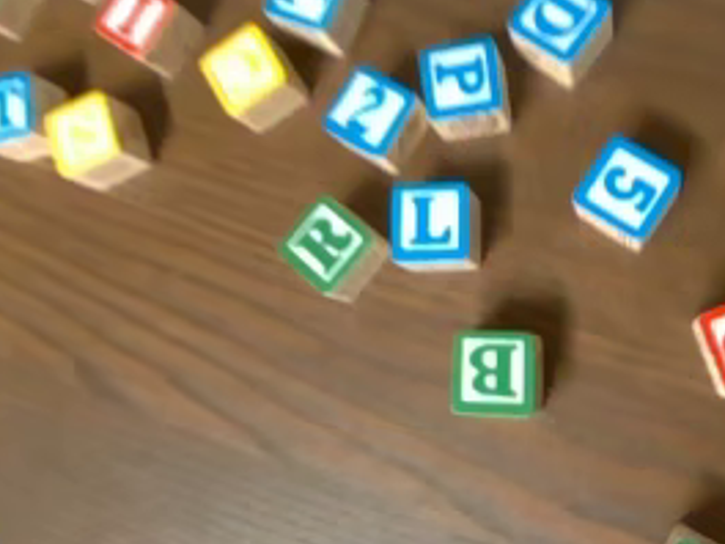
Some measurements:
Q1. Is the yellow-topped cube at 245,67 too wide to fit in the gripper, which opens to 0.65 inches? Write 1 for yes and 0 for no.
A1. 1

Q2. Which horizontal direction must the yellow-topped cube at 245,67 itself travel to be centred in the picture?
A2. right

